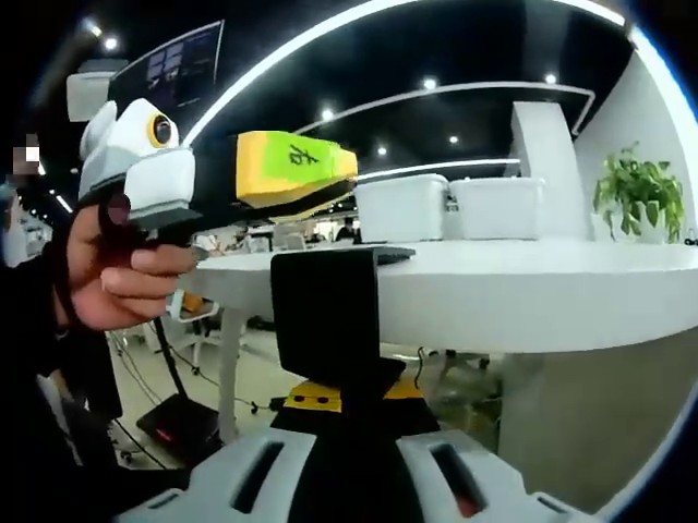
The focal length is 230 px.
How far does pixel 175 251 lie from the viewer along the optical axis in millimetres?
98

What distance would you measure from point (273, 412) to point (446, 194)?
130.0cm

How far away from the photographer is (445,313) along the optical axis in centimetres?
6.6

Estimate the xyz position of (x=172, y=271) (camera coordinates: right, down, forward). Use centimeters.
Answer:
(-10.7, 0.5, 10.0)

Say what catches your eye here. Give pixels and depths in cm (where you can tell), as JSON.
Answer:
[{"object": "black clamp fixture", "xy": [325, 318], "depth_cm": 7.8}, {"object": "white desk", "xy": [524, 294], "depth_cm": 5.3}, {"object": "black floor box", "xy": [175, 420]}]

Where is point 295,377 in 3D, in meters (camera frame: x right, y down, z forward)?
(-0.388, 0.692, 1.227)

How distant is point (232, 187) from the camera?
6.7 centimetres

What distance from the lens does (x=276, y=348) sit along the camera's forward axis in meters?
1.644

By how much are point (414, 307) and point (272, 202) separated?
63 mm

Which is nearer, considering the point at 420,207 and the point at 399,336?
the point at 399,336

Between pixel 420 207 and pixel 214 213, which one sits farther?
pixel 420 207

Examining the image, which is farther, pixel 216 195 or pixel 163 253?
pixel 163 253

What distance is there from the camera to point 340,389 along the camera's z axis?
84 mm

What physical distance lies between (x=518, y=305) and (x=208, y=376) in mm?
1551

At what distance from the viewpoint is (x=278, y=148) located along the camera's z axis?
0.227 ft

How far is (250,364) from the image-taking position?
52.83 inches

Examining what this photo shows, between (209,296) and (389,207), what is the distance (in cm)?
90.3

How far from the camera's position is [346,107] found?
2.945 metres
